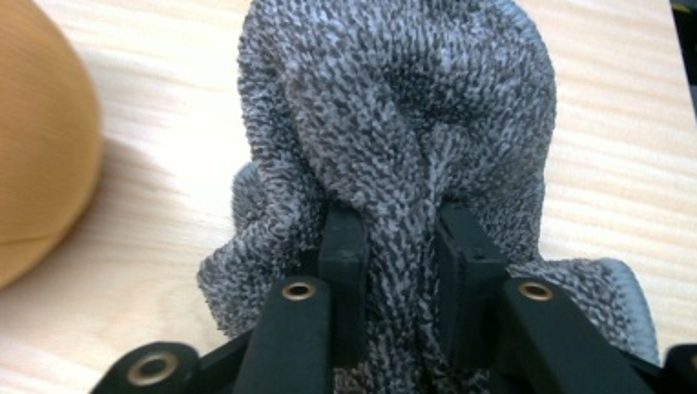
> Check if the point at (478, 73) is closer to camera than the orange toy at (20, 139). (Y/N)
Y
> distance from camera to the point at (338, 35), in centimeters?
8.3 centimeters
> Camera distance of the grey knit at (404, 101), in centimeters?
8.9 centimeters
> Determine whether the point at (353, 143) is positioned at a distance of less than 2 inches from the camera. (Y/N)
N
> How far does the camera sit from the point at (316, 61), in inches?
3.2 inches
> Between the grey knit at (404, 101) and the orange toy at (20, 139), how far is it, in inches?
4.4 inches
